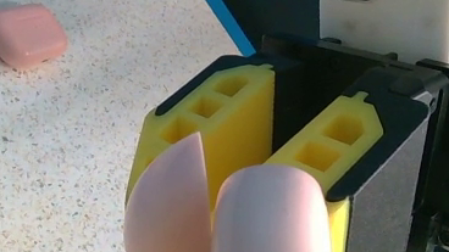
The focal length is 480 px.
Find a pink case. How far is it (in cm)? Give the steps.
Pixel: (26, 33)
Edge pixels: (13, 7), (37, 64)
Apparent span = sqrt((37 - 13)**2 + (64 - 7)**2) = 62 px
True span ~ 4.3 cm
Distance = focal length * true span / apparent span = 480 * 4.3 / 62 = 33.3 cm
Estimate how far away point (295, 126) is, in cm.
16.7
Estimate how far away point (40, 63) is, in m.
0.365
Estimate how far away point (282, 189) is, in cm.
7.8
